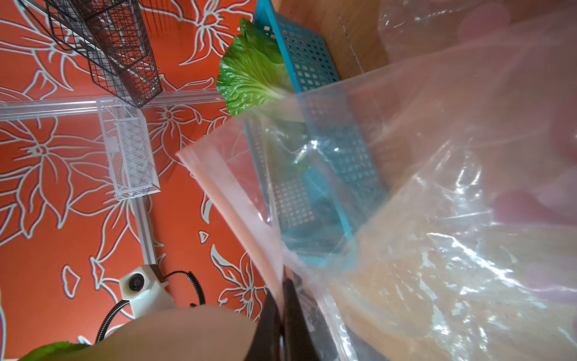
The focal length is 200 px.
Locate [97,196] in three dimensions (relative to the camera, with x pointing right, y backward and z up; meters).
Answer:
(-0.585, -0.639, -0.061)

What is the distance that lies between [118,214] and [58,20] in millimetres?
497

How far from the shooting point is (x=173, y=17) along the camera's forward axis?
1.531 ft

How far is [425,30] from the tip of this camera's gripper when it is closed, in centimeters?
25.2

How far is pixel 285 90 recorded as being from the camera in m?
0.304

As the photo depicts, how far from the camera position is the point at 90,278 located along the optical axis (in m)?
0.608

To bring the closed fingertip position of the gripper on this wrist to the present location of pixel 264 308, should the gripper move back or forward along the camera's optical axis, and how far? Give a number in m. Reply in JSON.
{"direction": "back", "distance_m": 0.020}

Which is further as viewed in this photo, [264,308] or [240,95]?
[240,95]

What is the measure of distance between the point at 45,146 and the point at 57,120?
7.9 centimetres

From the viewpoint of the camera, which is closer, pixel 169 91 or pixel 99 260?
pixel 99 260

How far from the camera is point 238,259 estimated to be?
0.764m

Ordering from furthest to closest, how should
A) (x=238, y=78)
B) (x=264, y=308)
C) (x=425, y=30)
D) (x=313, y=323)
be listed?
(x=238, y=78)
(x=425, y=30)
(x=313, y=323)
(x=264, y=308)

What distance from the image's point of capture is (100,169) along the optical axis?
65.1 cm

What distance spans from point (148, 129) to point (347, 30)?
718mm

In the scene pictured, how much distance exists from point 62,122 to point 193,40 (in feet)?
1.623

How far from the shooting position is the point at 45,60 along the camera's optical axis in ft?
1.560

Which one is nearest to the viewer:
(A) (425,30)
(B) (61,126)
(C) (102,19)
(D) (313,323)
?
(D) (313,323)

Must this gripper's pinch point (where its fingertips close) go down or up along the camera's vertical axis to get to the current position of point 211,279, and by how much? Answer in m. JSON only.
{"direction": "down", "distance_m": 0.292}

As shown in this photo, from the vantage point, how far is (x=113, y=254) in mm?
634

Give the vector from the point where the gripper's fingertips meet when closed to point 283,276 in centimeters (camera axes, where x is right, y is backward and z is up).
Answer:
(0.0, 0.6, 0.9)

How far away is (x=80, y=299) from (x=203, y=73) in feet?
2.443

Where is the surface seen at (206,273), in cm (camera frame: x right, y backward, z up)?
(-26.9, -72.1, -32.3)

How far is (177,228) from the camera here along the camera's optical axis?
70.7 centimetres

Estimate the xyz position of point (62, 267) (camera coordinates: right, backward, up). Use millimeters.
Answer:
(-642, -589, -251)

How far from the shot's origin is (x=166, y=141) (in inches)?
28.98

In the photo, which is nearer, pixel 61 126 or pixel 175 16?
pixel 175 16

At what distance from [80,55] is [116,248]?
0.509 m
